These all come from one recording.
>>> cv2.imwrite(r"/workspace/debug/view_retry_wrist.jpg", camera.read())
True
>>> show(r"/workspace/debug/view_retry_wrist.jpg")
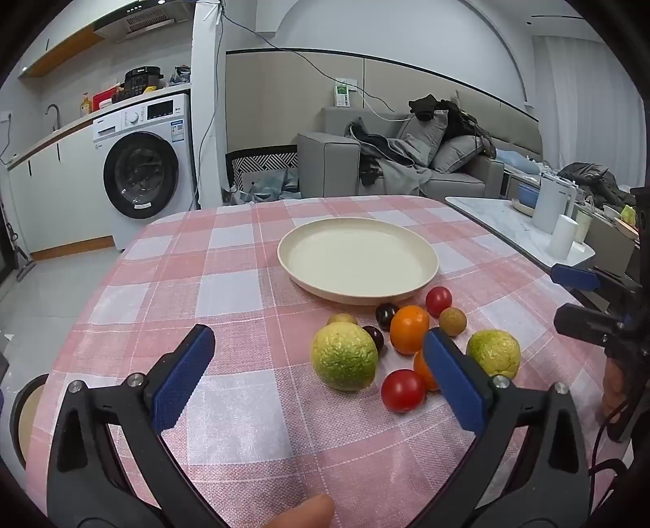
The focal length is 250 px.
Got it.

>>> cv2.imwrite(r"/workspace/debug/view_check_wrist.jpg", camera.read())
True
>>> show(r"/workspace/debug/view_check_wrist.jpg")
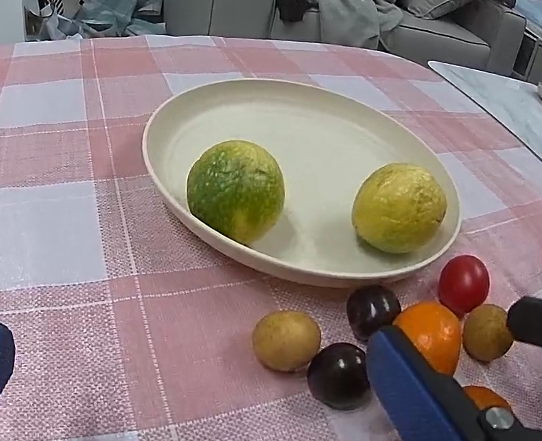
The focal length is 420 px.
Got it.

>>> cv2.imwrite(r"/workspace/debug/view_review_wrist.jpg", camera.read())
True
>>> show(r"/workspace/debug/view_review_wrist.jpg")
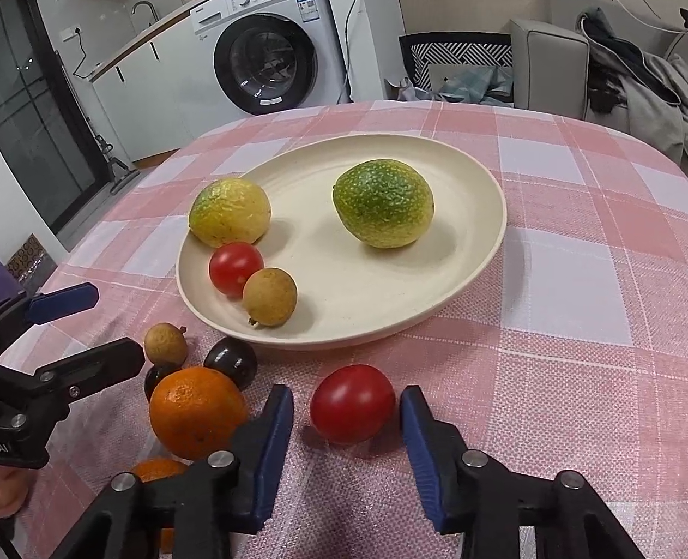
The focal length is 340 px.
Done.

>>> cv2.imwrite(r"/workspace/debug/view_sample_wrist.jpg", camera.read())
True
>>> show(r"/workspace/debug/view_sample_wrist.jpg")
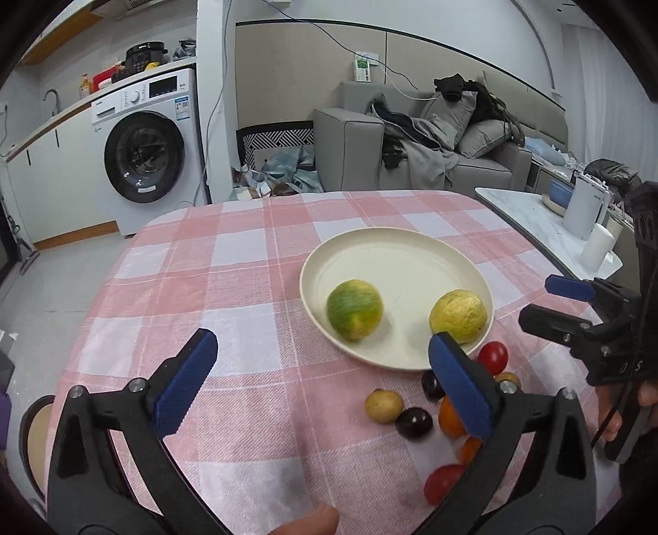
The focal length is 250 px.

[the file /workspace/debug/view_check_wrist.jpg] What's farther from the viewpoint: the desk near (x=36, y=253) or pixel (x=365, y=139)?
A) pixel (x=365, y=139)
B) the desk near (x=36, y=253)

A) pixel (x=365, y=139)

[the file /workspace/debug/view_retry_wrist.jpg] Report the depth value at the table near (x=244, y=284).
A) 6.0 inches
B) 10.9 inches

B) 10.9 inches

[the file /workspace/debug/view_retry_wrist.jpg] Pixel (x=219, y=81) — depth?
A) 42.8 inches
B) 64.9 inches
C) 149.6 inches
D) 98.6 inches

A) 42.8 inches

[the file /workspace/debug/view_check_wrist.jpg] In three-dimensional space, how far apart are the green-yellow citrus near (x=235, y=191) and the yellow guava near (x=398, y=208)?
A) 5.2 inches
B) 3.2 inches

B) 3.2 inches

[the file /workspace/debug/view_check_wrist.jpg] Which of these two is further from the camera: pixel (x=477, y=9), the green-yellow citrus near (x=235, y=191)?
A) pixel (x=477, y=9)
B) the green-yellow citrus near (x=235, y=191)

A) pixel (x=477, y=9)

